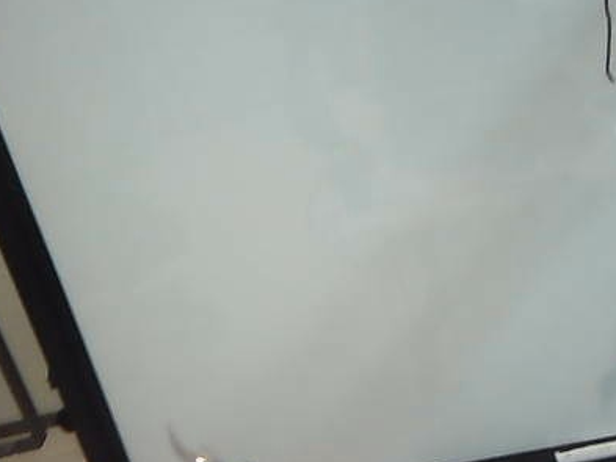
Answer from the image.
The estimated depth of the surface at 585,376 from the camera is 0.720 m.
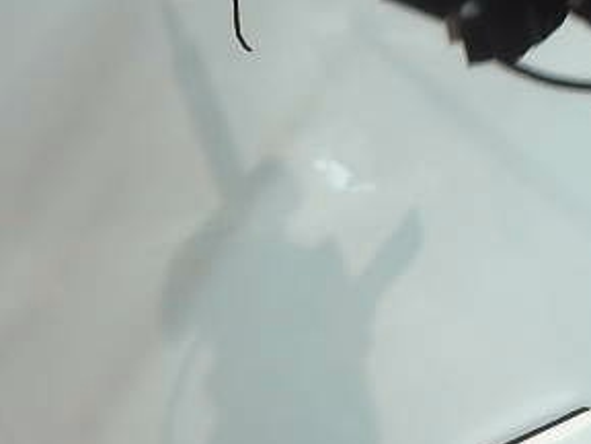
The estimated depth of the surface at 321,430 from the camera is 0.613 m.
